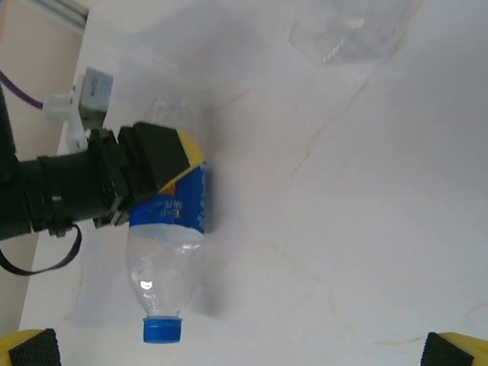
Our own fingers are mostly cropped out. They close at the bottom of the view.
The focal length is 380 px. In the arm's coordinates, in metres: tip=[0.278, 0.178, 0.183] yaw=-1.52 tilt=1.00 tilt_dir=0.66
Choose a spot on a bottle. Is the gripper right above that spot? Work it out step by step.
Bottle: pixel (344, 24)
Where the gripper would land: (438, 340)
Error right in the picture ≈ -0.037 m
Error up in the picture ≈ 0.242 m
Picture right, in the arm's axes = (cos(yaw), sin(yaw)) = (cos(-1.52), sin(-1.52)) = (0.051, -0.999)
Picture up, in the arm's axes = (-sin(yaw), cos(yaw)) = (0.999, 0.051)
Move = error right × picture right + error up × picture up = -0.037 × (0.051, -0.999) + 0.242 × (0.999, 0.051) = (0.240, 0.049) m
New position = tip + move = (0.278, 0.178) + (0.240, 0.049) = (0.518, 0.227) m
Length of the move = √(0.240² + 0.049²) = 0.245 m
Lined up (within 0.02 m)? 0.245 ≥ 0.02, so no
